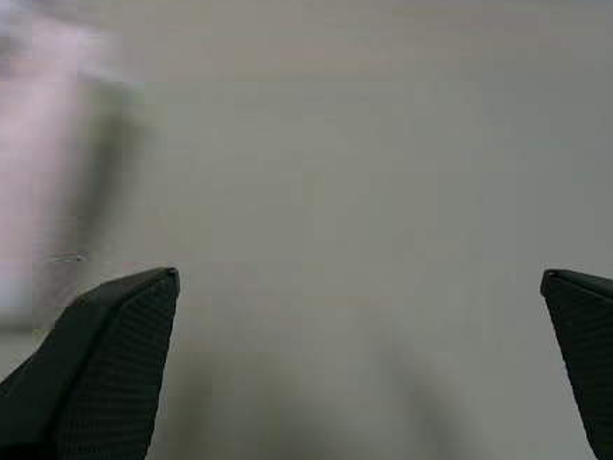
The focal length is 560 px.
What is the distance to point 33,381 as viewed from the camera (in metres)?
0.062

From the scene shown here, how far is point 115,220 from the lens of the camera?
0.763 feet

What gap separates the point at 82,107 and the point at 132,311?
0.543ft

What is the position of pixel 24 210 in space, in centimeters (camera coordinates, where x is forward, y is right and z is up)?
(18.0, -9.2, 0.6)

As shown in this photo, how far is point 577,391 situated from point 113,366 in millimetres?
74

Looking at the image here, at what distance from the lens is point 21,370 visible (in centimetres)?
6.4

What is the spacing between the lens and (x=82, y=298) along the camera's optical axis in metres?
0.079

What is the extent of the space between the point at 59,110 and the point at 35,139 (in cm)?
2.1

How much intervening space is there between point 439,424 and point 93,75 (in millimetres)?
195

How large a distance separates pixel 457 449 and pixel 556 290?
0.086 metres

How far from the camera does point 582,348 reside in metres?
0.090

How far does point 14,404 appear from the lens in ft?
0.196

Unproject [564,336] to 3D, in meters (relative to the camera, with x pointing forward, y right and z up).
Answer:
(0.096, 0.045, -0.019)

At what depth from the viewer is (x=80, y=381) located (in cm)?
6.3

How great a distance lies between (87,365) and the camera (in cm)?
6.5

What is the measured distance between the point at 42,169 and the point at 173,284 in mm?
117

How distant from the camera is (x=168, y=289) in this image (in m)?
0.097

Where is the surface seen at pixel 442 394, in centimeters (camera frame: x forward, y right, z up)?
(18.2, 4.5, -5.5)
